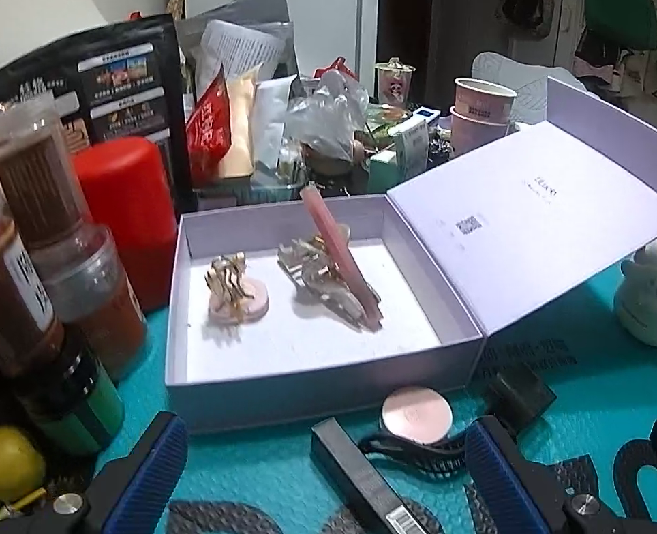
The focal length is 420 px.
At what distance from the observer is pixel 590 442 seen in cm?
26.3

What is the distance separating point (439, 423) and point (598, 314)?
260 mm

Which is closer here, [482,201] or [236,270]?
[236,270]

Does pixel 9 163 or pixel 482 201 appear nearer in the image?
pixel 9 163

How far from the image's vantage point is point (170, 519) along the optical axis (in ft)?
0.715

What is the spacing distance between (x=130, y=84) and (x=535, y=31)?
88.78 inches

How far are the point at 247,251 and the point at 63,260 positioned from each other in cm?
21.9

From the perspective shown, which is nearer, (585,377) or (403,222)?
(585,377)

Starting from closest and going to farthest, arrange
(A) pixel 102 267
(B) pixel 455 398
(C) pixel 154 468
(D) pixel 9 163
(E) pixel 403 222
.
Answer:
(C) pixel 154 468 → (D) pixel 9 163 → (A) pixel 102 267 → (B) pixel 455 398 → (E) pixel 403 222

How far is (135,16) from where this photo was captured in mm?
749

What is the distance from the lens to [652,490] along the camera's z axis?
0.718 feet

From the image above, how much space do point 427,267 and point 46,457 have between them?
14.06 inches

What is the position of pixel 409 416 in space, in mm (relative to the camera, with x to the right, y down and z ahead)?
(56, 101, 268)

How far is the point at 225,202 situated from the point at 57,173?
0.272 m

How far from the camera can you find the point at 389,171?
53.2cm

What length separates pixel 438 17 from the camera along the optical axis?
128.11 inches

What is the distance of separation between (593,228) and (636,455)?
0.193 metres

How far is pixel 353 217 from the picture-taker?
18.03 inches

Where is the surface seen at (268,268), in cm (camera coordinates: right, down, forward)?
(-6.2, 0.1, 43.1)

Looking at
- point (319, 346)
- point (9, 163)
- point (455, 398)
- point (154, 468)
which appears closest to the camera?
point (154, 468)

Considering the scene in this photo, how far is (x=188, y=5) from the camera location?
89.4 centimetres

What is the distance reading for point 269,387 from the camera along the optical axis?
0.847 feet

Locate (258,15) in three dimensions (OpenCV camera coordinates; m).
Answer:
(-0.112, -0.420, 0.597)
